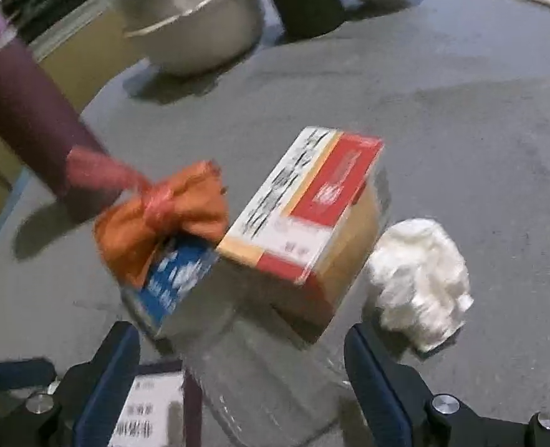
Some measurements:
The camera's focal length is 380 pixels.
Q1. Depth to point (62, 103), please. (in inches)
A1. 10.1 inches.

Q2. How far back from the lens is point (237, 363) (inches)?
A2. 7.1 inches.

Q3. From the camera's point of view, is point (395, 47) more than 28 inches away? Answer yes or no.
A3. No.

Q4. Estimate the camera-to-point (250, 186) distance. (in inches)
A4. 10.2 inches.

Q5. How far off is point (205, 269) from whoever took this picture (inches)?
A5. 6.8 inches.

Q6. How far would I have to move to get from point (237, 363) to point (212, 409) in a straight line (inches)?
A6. 1.0 inches.

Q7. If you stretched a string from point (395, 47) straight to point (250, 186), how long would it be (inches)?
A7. 7.6 inches.

